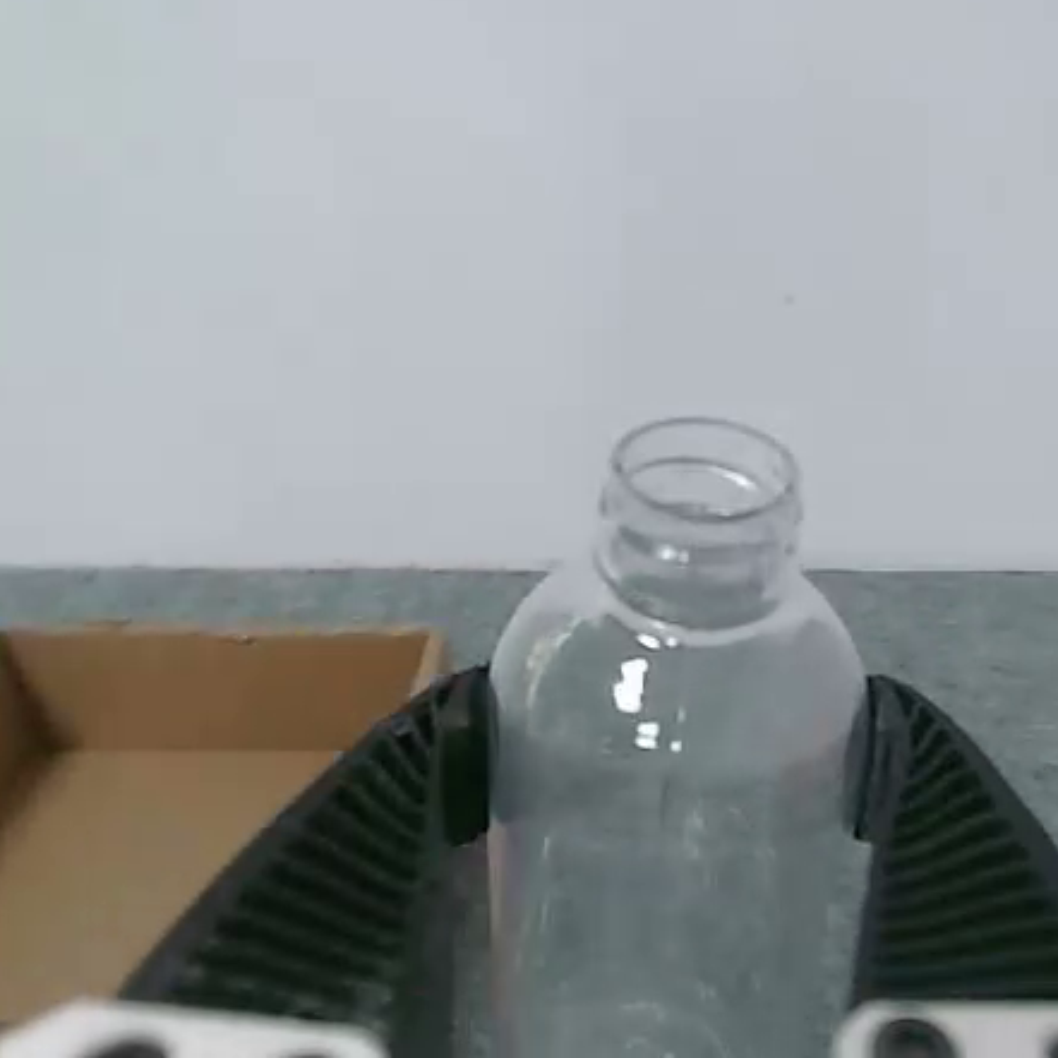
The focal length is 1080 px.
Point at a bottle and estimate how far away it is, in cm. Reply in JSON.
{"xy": [677, 864], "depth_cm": 11.5}
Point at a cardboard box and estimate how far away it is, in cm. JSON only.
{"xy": [80, 771], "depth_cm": 37.7}
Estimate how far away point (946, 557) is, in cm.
53.5
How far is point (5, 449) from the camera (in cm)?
49.5
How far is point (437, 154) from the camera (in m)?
0.453
